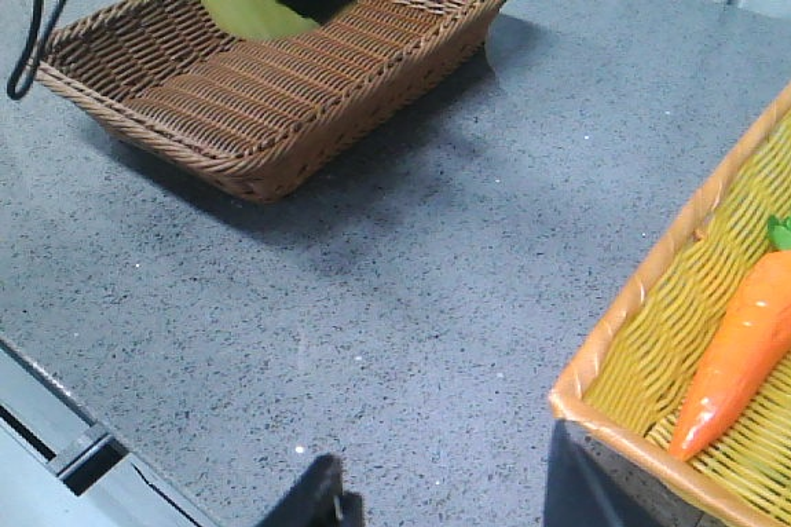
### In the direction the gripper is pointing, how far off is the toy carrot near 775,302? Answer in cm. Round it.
About 23 cm

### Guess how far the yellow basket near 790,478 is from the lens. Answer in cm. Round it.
About 32 cm

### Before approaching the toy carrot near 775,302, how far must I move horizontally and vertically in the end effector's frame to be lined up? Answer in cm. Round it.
17 cm right / 4 cm down

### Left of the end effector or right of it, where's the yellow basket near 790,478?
Right

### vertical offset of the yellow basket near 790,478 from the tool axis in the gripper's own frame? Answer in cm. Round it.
11 cm down

